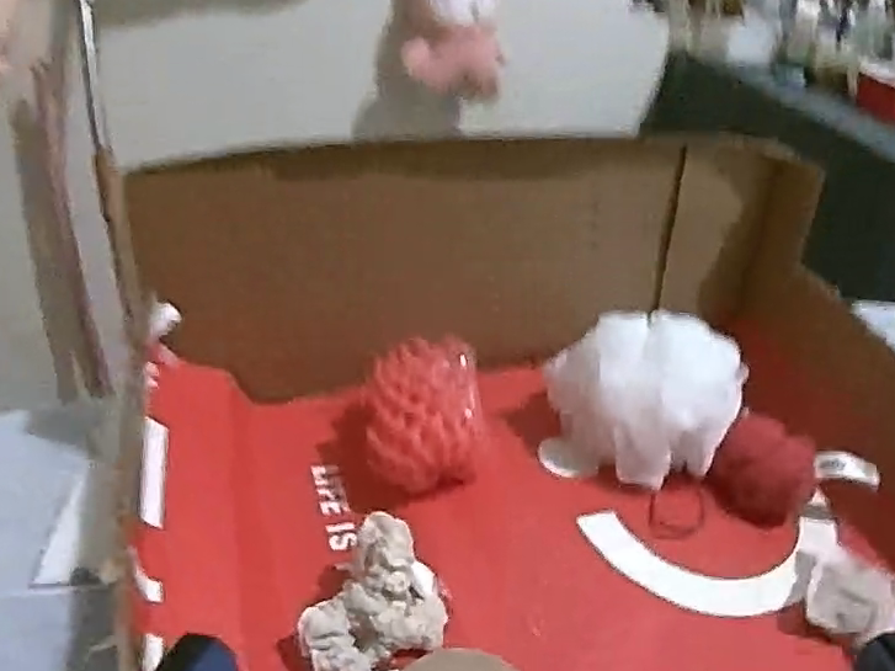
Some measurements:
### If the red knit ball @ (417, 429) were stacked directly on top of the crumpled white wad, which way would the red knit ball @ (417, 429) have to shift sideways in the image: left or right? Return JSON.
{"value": "right"}

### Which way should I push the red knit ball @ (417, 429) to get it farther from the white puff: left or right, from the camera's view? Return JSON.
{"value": "left"}

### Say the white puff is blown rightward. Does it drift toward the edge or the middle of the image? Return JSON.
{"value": "the edge"}

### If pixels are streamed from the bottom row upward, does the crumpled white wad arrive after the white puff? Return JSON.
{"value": "no"}

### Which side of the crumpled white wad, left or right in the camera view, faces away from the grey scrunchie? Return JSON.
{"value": "right"}

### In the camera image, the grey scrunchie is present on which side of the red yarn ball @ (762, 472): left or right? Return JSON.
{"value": "left"}

